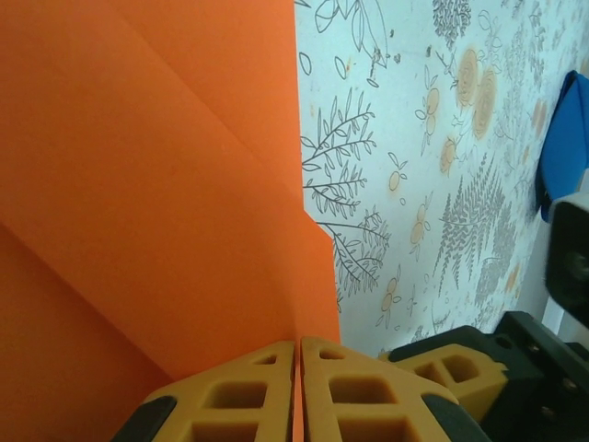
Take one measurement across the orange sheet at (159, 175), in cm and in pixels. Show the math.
Real span ~ 6.5 cm
Edge pixels: (147, 22), (177, 377)
Apparent span = sqrt((177 - 147)**2 + (377 - 22)**2) = 356 px
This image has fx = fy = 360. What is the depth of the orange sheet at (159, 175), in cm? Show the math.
Depth = focal length * real span / apparent span = 360 * 6.5 / 356 = 6.6 cm
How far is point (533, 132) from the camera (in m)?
0.350
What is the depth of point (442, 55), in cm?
15.2
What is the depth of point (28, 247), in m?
0.051
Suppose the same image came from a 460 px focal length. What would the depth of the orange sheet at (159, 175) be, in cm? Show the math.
Depth = focal length * real span / apparent span = 460 * 6.5 / 356 = 8.4 cm
